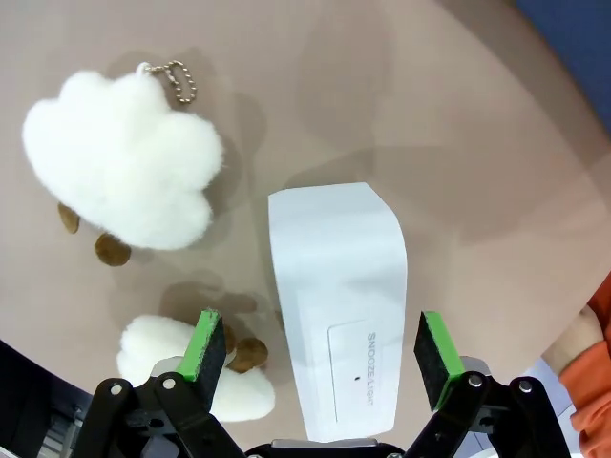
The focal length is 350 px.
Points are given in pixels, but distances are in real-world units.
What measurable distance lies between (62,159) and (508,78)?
0.230 meters

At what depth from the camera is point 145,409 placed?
0.085 metres

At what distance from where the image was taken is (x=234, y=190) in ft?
0.571

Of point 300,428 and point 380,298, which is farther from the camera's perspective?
point 300,428

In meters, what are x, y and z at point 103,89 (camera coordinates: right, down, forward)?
(-0.087, -0.063, 0.121)

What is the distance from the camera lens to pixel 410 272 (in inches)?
8.01

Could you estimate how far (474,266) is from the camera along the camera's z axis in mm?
207

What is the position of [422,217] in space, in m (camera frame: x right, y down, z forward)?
(0.066, -0.010, 0.189)

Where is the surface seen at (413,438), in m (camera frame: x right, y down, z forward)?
(0.107, 0.202, 0.292)

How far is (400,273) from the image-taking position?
0.121 meters

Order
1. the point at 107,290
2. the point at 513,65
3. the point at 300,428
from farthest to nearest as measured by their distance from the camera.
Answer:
the point at 300,428 → the point at 107,290 → the point at 513,65

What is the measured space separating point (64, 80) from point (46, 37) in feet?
0.101

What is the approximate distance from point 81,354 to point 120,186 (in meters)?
0.170

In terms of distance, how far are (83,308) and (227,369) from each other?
110mm

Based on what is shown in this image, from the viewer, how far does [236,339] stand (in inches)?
8.49

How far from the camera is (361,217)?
0.405 ft

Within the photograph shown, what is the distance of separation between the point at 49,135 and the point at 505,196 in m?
0.247

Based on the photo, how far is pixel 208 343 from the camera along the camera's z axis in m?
0.118

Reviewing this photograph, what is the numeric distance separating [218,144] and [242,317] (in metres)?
0.113

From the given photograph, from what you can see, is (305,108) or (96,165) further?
(305,108)

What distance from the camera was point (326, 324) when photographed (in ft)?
0.413

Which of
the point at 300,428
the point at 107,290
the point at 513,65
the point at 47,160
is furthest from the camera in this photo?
the point at 300,428

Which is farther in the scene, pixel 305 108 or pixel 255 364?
pixel 255 364
